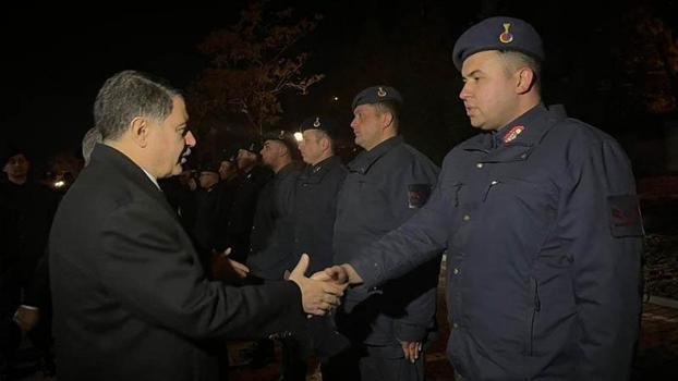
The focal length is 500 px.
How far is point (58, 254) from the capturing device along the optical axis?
2.29 m

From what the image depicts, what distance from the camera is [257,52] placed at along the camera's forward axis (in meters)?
29.0

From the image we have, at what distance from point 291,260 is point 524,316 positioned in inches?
157

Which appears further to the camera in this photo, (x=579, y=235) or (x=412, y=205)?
(x=412, y=205)

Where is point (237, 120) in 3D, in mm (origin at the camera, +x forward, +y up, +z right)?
(30812, 4302, -6236)

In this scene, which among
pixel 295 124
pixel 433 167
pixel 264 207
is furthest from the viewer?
pixel 295 124

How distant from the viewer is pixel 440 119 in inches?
971

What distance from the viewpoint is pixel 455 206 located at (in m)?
3.01

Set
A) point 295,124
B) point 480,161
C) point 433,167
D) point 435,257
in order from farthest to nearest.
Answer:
point 295,124 → point 433,167 → point 435,257 → point 480,161

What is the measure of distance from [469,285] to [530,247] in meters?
0.40

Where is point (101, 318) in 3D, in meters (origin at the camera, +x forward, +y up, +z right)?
(2.21, -0.56, -1.04)

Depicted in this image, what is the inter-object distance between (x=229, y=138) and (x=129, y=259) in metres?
29.5

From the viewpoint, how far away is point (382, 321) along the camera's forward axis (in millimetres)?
4125

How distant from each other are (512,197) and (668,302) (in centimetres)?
641

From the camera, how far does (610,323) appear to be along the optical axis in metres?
2.22

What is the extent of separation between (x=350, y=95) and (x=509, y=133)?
2920 centimetres

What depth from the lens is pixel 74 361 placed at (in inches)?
89.3

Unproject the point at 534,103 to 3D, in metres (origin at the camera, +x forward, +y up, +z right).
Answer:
(2.79, 0.48, 1.08)

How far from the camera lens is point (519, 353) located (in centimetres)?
245

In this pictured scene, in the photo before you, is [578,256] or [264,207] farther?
[264,207]

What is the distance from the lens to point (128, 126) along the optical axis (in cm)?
245

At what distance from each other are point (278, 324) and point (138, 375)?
2.17 feet

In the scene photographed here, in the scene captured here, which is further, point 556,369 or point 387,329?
point 387,329
